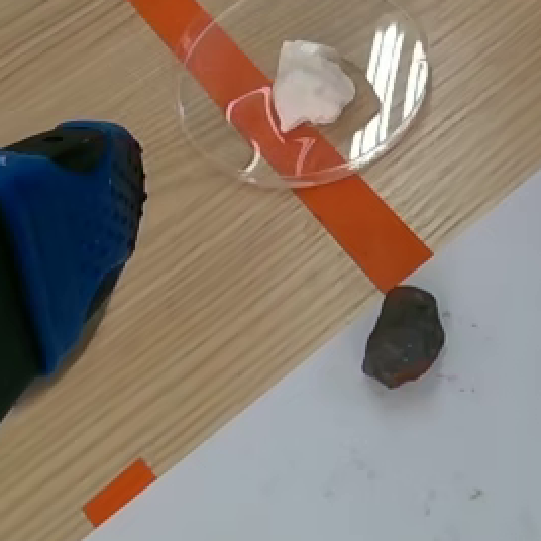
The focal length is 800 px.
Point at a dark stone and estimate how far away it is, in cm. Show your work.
Location: (406, 336)
Edges: (387, 386), (426, 292)
Size in pixels = √((426 - 387)² + (386 - 292)²) = 102 px
Actual size ≈ 2.7 cm
Depth = focal length · actual size / size in pixels = 800 · 2.7 / 102 = 21.2 cm
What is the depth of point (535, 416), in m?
0.216
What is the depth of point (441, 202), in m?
0.253
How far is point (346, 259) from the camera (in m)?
0.246
